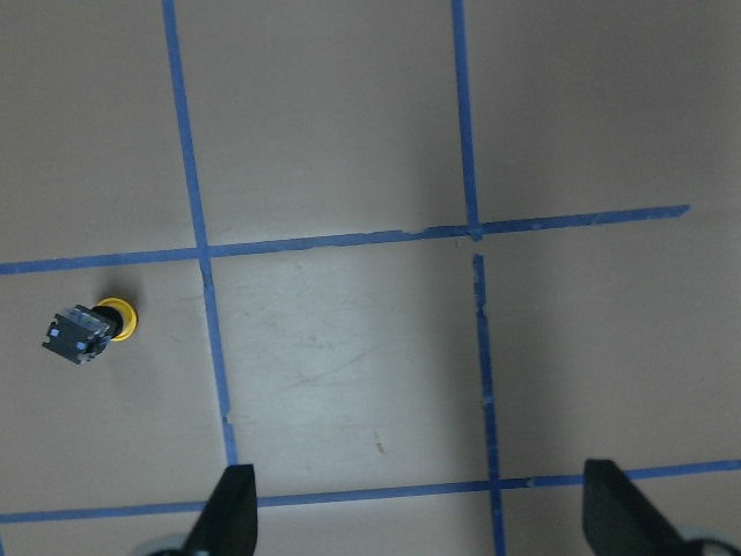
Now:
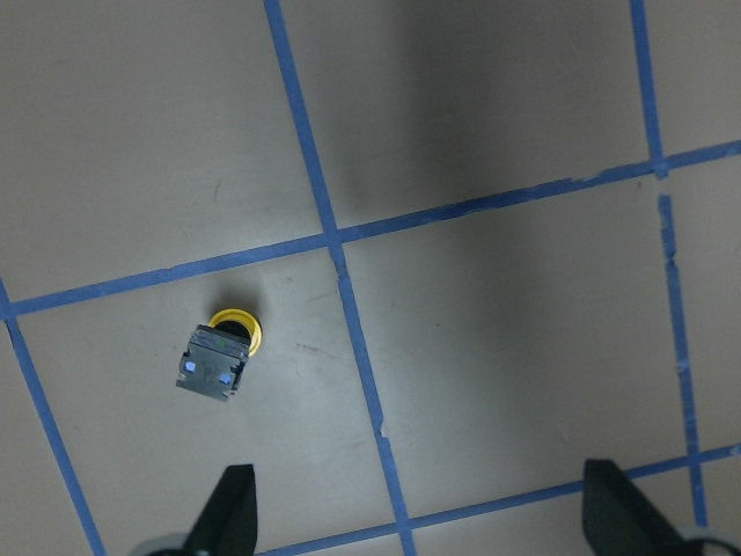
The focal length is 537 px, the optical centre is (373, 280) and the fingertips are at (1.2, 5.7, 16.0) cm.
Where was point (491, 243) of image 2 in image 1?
[332, 274]
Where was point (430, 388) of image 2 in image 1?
[271, 388]
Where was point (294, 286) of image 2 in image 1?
[168, 287]
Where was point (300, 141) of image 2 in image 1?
[186, 172]
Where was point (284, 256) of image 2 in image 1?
[162, 261]
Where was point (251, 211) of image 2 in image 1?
[141, 223]
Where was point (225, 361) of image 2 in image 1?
[82, 333]
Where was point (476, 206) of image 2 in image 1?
[322, 242]
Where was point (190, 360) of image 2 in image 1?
[55, 328]
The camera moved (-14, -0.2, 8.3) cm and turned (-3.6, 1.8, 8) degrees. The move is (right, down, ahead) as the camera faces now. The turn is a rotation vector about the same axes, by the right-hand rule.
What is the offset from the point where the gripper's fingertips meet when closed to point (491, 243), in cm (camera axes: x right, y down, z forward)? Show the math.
Match in image 1: (332, 274)
Lens distortion: small
With the camera's turn undone = (332, 274) rotated by (3.6, -1.8, -8) degrees = (312, 247)
Parallax in x = 312 − 491 = -179 px
Pixels from centre = 312 − 373 = -61 px
Depth = (focal length × move right − pixels from centre × move ahead) ÷ parallax = (537 × (-14) − (-61) × 8.3) ÷ (-179) = (-7518 − (-506.3)) ÷ (-179) = -7011.7 ÷ (-179) = 39.2 cm
Right of the camera = (x − centre x) × depth ÷ focal length = (491 − 373) × 39.2 ÷ 537 = 8.6 cm
Down from the camera = (y − centre y) × depth ÷ focal length = (243 − 280) × 39.2 ÷ 537 = -2.7 cm
Offset = (right, down, depth) − fingertips = (8.6, -2.7, 39.2) − (1.2, 5.7, 16.0) = (7.4, -8.4, 23.2) cm
Between the fingers? no
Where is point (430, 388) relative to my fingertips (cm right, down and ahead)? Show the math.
Match in image 1: (271, 388)
Lens distortion: small
With the camera's turn undone = (271, 388) rotated by (3.6, -1.8, -8) degrees = (268, 368)
Parallax in x = 268 − 430 = -162 px
Pixels from centre = 268 − 373 = -105 px
Depth = (focal length × move right − pixels from centre × move ahead) ÷ parallax = (537 × (-14) − (-105) × 8.3) ÷ (-162) = (-7518 − (-871.5)) ÷ (-162) = -6646.5 ÷ (-162) = 41.0 cm
Right of the camera = (x − centre x) × depth ÷ focal length = (430 − 373) × 41.0 ÷ 537 = 4.4 cm
Down from the camera = (y − centre y) × depth ÷ focal length = (388 − 280) × 41.0 ÷ 537 = 8.2 cm
Offset = (right, down, depth) − fingertips = (4.4, 8.2, 41.0) − (1.2, 5.7, 16.0) = (3.2, 2.5, 25.0) cm
Between the fingers? no
